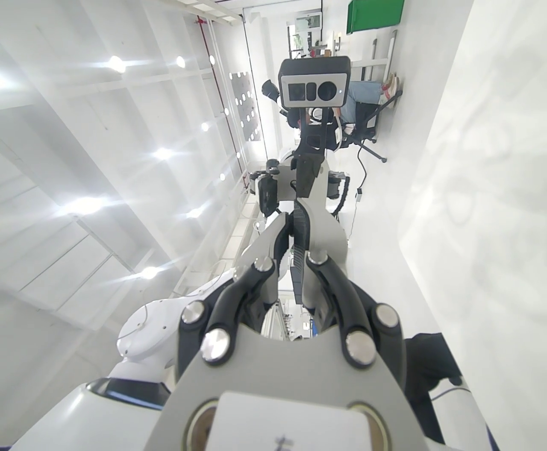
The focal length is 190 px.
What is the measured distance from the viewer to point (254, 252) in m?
0.094

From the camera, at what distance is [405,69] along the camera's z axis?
1.779 metres

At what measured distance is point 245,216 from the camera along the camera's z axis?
640.7 centimetres

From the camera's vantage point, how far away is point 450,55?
1.227 m

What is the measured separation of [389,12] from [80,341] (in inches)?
224.73

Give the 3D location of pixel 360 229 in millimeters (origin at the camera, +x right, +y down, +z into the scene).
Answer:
(1236, 334, 3336)

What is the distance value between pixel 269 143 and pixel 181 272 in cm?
456.3

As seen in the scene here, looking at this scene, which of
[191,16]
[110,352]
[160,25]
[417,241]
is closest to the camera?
[417,241]

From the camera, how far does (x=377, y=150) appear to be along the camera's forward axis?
8.215ft

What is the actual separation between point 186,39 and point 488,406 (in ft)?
21.035

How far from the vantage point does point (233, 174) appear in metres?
6.146

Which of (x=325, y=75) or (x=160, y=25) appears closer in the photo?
(x=325, y=75)

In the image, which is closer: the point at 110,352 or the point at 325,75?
the point at 325,75

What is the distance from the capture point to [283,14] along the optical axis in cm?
498.8

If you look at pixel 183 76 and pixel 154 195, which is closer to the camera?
pixel 154 195

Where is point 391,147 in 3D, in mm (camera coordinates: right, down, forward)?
(1119, -701, 2096)

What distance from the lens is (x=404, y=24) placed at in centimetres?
177.6

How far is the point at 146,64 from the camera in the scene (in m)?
3.568

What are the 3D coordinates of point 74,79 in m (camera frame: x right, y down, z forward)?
(-3.021, -1.849, 2.654)

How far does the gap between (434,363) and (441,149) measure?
0.792 metres

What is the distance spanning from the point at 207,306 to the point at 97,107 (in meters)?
4.346

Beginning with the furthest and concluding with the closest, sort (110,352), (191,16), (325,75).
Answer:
(191,16) > (110,352) > (325,75)

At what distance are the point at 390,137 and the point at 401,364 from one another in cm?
248.0
